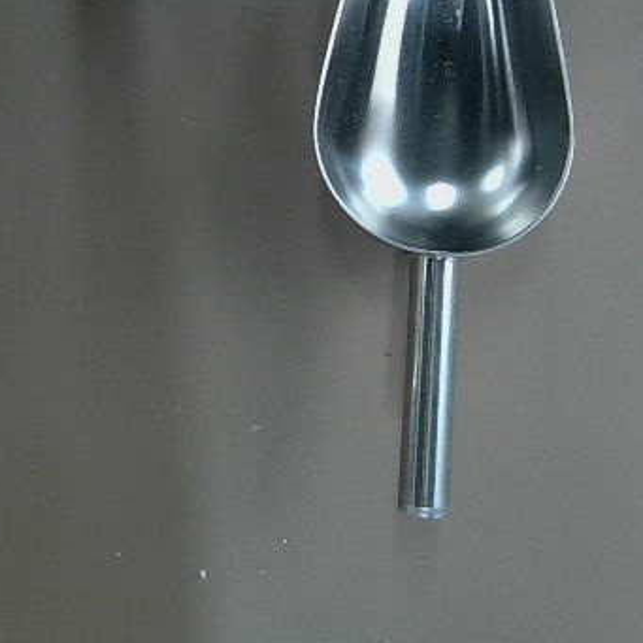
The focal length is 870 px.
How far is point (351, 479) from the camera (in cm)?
36.8
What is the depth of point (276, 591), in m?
0.37
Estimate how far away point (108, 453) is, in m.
0.37
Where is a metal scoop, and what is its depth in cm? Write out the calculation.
Pixel: (444, 80)
Edge pixels: (344, 212), (549, 212)
Apparent size = 549 - 344 = 205 px
Real size ≈ 7.6 cm
Distance from the camera = focal length × real size / apparent size = 870 × 7.6 / 205 = 32.3 cm
